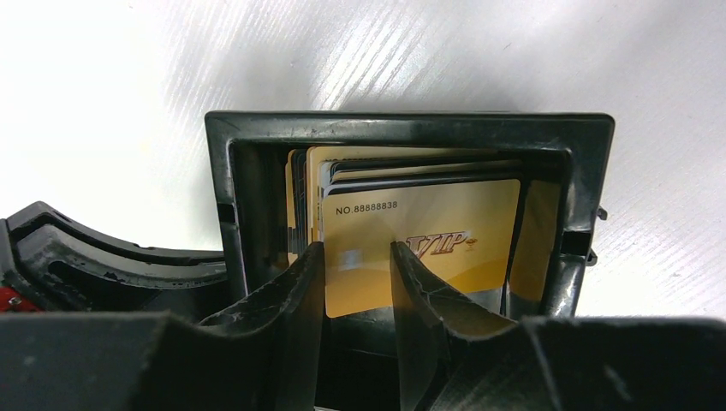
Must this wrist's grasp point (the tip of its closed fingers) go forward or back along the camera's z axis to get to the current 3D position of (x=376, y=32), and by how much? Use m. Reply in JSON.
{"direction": "forward", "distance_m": 0.020}

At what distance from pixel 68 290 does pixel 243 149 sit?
6.8cm

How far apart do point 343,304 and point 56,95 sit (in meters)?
0.230

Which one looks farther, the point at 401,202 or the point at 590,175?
the point at 401,202

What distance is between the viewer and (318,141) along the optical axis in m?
0.122

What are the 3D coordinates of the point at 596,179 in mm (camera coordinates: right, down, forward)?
(72, -8, 113)

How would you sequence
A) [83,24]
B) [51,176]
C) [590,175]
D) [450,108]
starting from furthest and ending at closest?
[51,176] > [83,24] > [450,108] > [590,175]

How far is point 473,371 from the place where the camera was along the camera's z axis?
0.049 meters

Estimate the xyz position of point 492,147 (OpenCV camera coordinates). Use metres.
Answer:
(0.041, -0.018, 0.115)

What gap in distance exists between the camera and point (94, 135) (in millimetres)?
234

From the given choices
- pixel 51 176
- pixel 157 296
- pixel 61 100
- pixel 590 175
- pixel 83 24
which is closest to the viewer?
pixel 590 175

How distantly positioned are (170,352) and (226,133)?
0.099 metres

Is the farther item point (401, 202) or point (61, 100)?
point (61, 100)

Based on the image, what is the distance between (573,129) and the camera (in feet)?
0.358

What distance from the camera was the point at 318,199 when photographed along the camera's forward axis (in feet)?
0.452

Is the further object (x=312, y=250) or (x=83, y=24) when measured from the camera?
(x=83, y=24)

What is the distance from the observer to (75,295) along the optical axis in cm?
11.3

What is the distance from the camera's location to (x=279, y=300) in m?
0.087

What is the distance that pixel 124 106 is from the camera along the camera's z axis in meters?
0.220

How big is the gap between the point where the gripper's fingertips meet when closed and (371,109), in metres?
0.073

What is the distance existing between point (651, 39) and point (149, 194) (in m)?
0.274

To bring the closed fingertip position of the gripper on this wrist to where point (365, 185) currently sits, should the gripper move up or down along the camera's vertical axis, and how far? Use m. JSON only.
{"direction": "up", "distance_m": 0.025}

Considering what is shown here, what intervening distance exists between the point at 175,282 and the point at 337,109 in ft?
0.354

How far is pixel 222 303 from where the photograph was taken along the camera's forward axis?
0.156 m

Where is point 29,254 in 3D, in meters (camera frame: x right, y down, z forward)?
(-0.097, 0.014, 0.107)

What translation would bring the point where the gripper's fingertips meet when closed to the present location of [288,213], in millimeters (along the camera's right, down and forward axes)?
(-29, -14, 6)

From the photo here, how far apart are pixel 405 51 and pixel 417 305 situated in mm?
127
